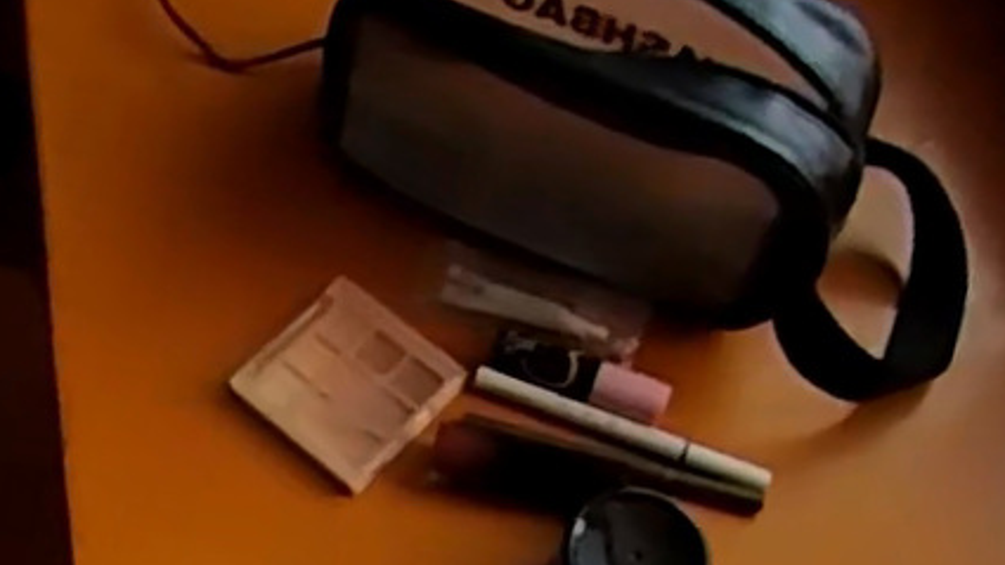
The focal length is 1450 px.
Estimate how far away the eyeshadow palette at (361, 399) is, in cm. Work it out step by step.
Endpoints: (287, 325), (416, 438)
Actual size ≈ 7.1 cm
Size in pixels = √((416 − 287)² + (438 − 325)²) = 171 px
Depth = focal length × actual size ÷ size in pixels = 1450 × 7.1 ÷ 171 = 60.2 cm
